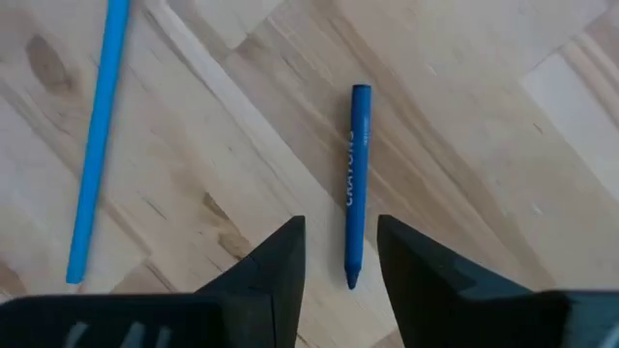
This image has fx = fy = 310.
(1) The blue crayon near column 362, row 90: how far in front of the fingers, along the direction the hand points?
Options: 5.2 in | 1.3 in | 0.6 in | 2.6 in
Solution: 1.3 in
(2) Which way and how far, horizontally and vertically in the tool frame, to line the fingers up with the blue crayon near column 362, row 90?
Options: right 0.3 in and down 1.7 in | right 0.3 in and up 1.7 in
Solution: right 0.3 in and up 1.7 in
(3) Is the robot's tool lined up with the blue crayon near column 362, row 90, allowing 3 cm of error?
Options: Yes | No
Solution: No
